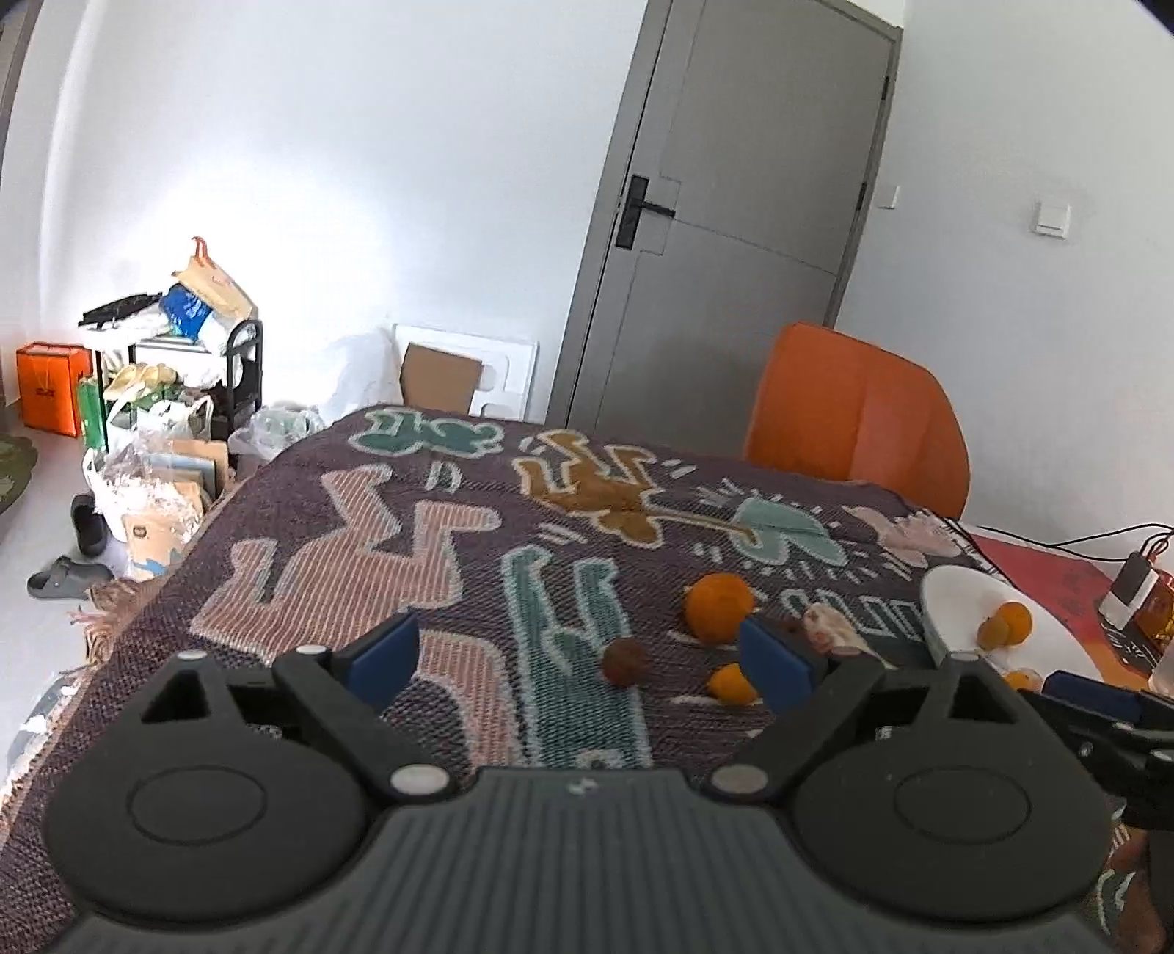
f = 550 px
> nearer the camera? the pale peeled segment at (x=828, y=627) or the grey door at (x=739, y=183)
The pale peeled segment.
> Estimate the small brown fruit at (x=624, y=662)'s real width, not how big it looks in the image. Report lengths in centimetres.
Around 2.5cm.
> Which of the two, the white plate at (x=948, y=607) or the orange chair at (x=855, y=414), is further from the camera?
The orange chair.
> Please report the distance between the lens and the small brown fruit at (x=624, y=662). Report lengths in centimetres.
Around 25.0cm.
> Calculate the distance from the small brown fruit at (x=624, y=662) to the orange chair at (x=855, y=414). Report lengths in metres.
Around 0.765m.
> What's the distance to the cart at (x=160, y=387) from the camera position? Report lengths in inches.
Around 50.4in.
